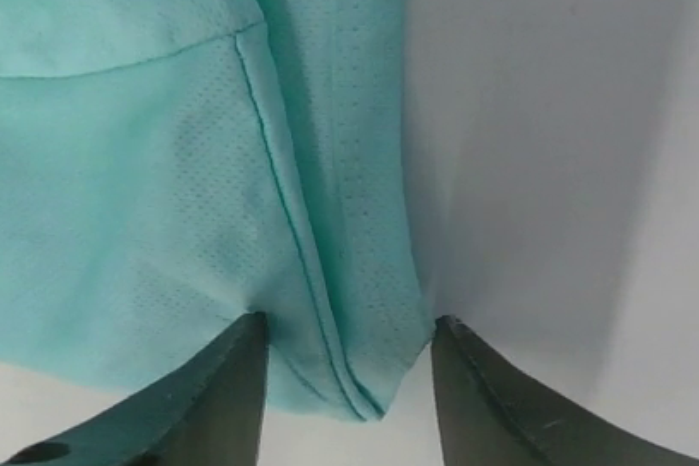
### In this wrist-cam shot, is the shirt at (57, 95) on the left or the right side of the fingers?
left

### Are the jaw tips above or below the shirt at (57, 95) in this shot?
below

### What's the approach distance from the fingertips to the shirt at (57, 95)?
38 mm

